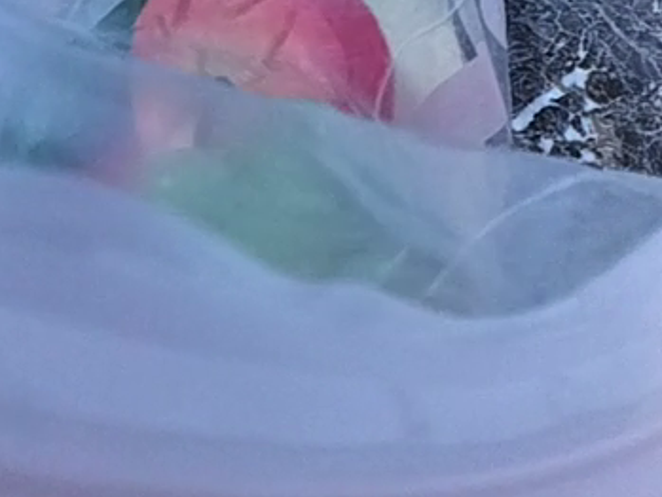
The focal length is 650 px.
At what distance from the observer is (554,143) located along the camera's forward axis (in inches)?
8.78

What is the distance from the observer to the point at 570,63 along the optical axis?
0.227m

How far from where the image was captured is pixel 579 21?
0.228 m

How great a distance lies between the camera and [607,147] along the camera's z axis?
217 mm

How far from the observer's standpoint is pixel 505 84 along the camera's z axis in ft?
0.767

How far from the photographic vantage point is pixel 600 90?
0.727ft

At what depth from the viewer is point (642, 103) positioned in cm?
21.6
